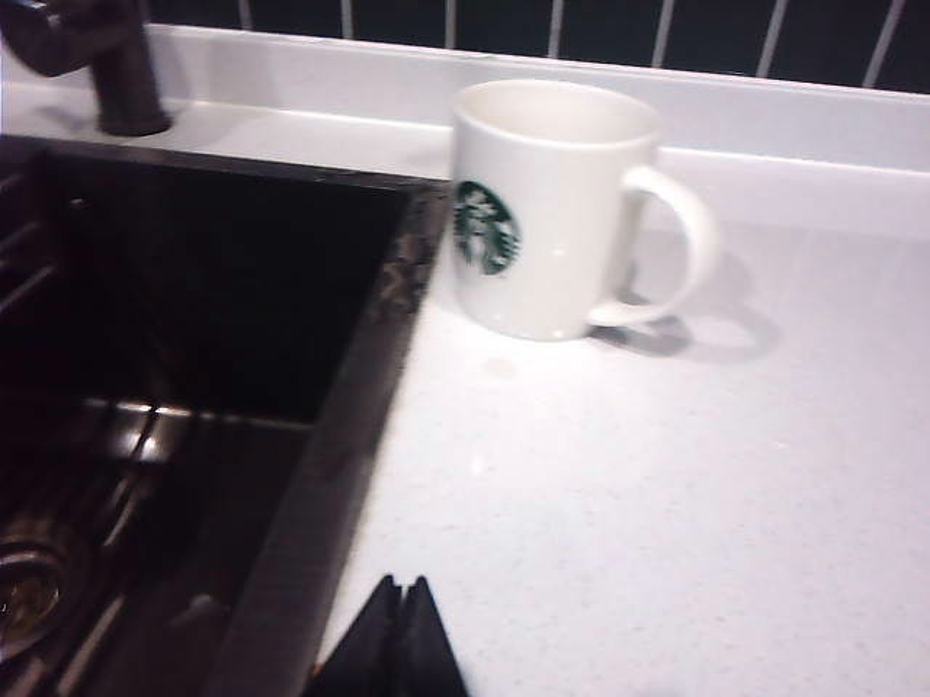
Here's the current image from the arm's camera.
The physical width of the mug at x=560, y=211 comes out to 10 cm.
